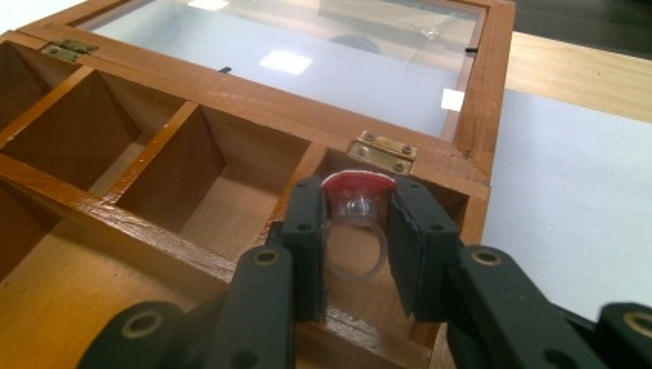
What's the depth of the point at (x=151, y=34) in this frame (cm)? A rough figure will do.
22 centimeters from the camera.
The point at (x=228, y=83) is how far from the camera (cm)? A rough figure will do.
Maybe 16 centimeters.
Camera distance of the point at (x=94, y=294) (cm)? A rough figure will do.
Roughly 15 centimeters.
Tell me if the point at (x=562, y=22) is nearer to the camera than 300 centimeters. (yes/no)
Yes.
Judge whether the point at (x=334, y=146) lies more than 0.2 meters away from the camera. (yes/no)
No.
